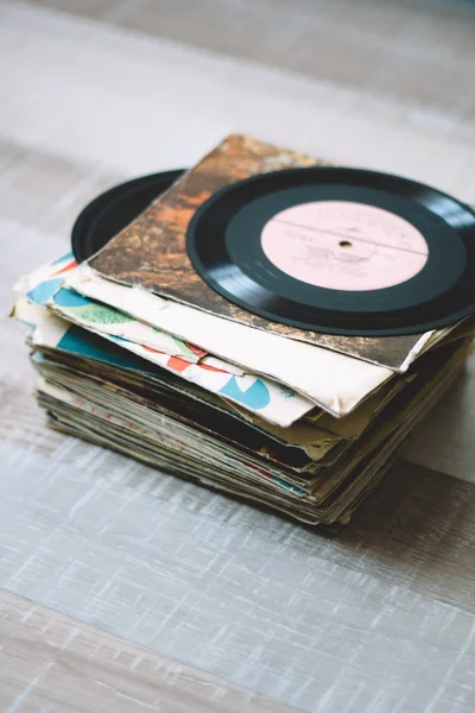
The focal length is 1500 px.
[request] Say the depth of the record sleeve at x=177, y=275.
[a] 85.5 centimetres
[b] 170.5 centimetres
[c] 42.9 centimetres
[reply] a
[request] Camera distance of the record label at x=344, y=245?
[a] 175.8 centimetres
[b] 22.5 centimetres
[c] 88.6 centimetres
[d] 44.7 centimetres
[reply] c
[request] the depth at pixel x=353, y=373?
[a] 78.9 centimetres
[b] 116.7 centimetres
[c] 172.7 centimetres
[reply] a
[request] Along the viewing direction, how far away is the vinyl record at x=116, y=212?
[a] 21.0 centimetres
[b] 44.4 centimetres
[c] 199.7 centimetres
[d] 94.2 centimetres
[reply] d
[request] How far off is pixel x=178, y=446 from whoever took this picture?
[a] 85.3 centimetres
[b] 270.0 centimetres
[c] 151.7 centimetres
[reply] a
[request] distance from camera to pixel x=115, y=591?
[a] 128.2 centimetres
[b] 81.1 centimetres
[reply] b
